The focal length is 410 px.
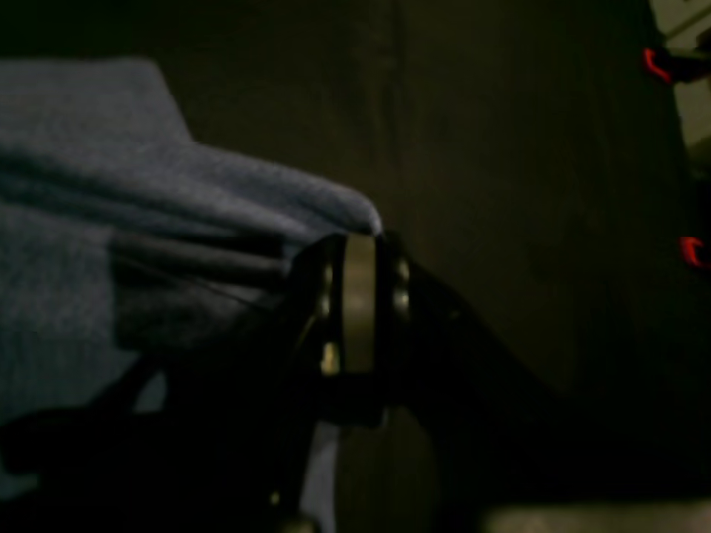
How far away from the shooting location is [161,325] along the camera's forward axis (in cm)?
14.8

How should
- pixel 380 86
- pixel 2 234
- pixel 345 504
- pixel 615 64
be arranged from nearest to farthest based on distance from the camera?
pixel 2 234 < pixel 345 504 < pixel 380 86 < pixel 615 64

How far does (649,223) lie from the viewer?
0.36 metres

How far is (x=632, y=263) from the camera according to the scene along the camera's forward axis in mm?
334

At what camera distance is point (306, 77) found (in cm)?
23.7

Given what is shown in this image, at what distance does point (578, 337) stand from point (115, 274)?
0.29 meters

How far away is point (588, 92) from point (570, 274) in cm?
20.8

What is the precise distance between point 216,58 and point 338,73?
74mm

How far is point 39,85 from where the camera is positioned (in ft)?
0.53

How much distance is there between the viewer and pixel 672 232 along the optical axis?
37.4 cm

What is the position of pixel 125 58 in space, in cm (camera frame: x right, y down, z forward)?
(-10.3, -9.4, 18.6)

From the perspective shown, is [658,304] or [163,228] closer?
[163,228]

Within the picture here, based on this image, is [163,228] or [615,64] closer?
[163,228]

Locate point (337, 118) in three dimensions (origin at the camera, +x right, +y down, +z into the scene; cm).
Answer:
(-1.0, -8.7, 24.0)

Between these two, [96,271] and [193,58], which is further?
[193,58]

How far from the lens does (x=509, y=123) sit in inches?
12.58

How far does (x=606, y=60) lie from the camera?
42.4 centimetres

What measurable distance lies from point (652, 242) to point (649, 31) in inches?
12.52

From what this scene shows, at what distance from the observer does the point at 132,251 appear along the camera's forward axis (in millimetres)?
148

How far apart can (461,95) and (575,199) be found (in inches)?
5.04

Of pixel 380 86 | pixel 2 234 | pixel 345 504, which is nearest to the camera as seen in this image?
pixel 2 234

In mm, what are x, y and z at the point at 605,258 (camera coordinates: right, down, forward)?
(203, -6, 320)

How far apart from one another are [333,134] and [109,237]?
5.25 inches
